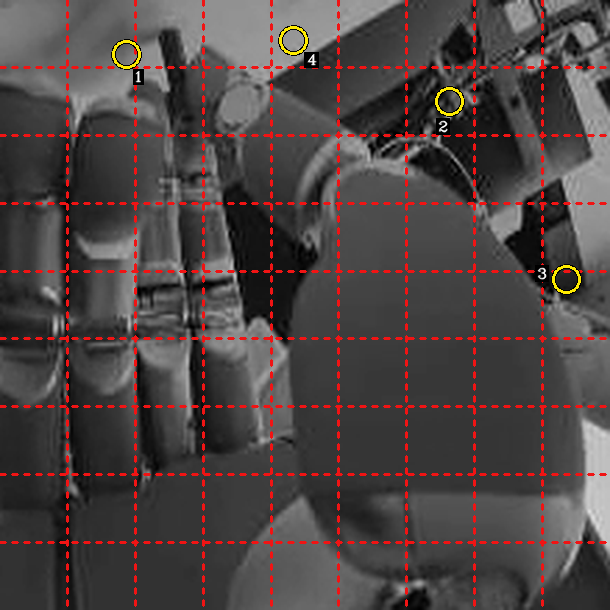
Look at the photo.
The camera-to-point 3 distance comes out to 3164 millimetres.
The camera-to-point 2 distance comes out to 1070 millimetres.
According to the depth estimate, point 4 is 193 millimetres from the camera.
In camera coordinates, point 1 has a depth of 116 millimetres.
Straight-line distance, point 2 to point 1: 1175 millimetres.
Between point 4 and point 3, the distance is 3905 millimetres.
